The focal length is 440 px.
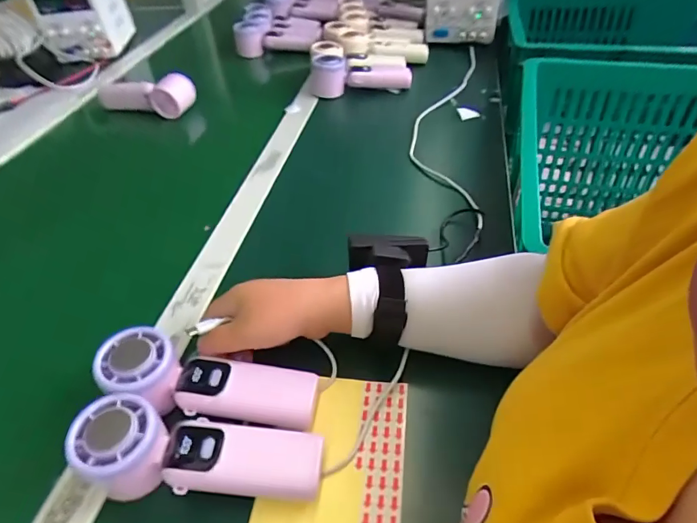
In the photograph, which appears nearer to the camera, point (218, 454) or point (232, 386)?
point (218, 454)

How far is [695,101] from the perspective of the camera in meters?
0.639

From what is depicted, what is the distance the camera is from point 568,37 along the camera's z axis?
0.999m

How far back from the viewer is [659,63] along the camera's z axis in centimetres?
63.8

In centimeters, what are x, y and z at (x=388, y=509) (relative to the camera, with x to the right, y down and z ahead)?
(2.7, 16.6, 29.6)

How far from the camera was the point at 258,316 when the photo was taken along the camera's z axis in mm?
349

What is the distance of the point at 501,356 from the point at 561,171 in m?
0.564

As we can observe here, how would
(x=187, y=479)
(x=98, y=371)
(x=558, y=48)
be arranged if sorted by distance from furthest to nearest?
(x=558, y=48), (x=98, y=371), (x=187, y=479)

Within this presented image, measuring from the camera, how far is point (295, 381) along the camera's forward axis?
344mm

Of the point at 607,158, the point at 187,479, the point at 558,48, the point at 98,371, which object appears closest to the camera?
the point at 187,479

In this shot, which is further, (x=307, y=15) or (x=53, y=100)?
(x=307, y=15)

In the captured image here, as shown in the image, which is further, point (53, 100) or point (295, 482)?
point (53, 100)

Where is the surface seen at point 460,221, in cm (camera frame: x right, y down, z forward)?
(12.7, -4.6, 50.3)

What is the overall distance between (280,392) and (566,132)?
0.661 m

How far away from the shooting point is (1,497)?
1.618 feet

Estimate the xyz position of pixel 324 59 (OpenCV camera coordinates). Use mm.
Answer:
(-39, -334, 728)

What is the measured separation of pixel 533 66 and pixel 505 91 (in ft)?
0.201

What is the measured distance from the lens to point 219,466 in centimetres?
29.1

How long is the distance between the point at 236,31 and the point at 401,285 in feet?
2.643

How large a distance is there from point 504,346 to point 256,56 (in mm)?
850

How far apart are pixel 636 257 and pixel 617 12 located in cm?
96.8

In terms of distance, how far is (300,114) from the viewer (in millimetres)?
707

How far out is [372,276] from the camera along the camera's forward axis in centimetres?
35.4
